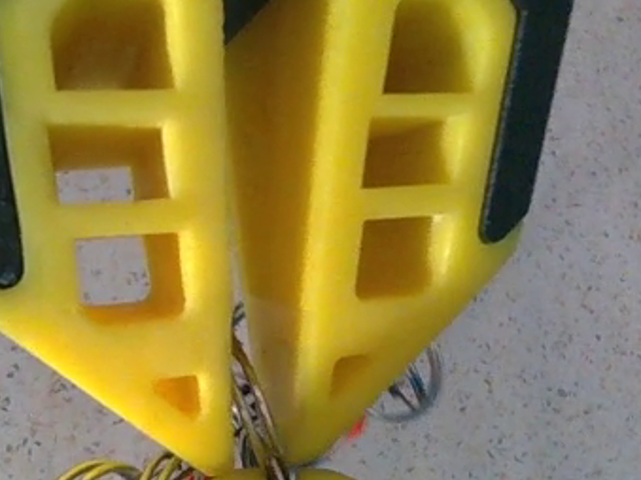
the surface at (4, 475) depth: 25 cm.
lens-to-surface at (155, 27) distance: 7 cm.
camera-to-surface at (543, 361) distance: 35 cm.
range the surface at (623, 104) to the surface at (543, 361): 18 cm.
